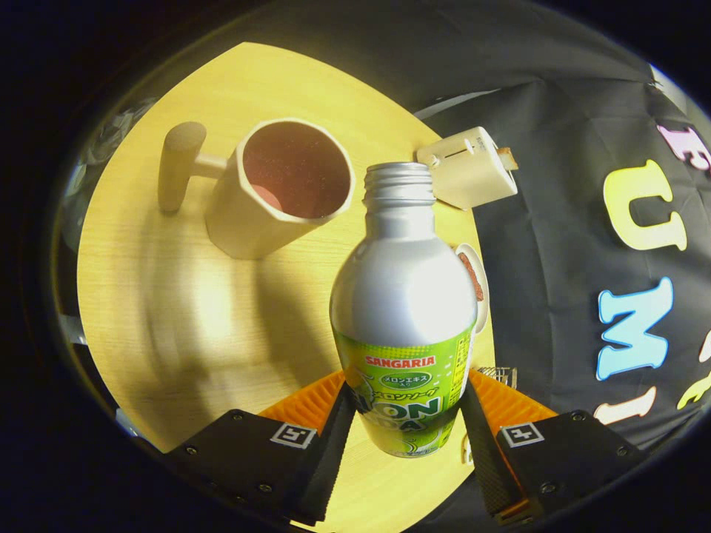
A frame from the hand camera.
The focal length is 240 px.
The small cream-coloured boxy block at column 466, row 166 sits 40.4 centimeters from the camera.
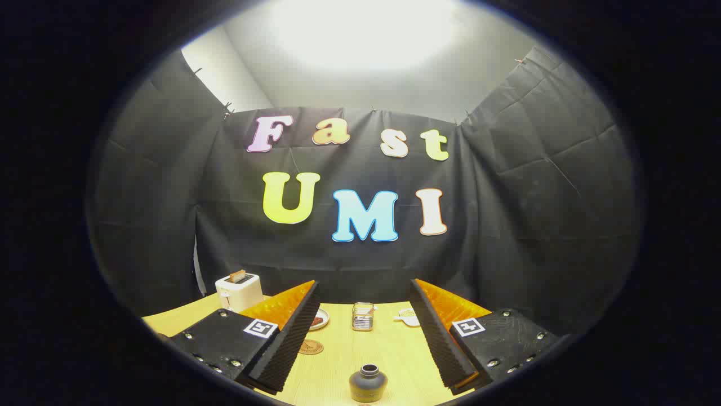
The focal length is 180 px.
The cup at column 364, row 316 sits 51.4 centimeters from the camera.
